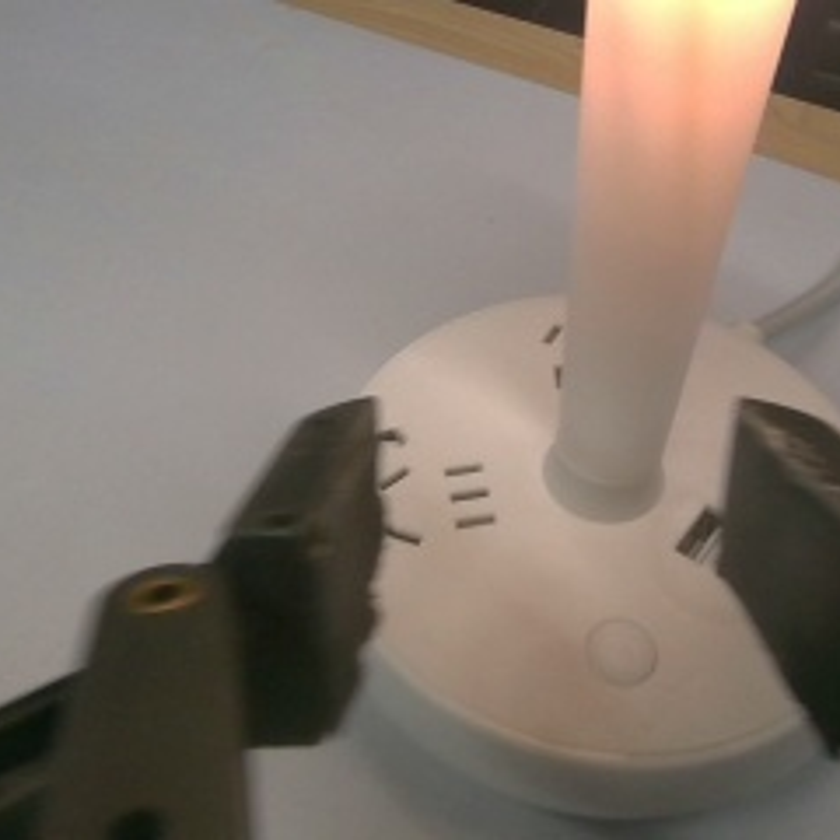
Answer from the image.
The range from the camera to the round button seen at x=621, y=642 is 13 centimeters.
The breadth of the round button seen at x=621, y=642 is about 1 centimeter.
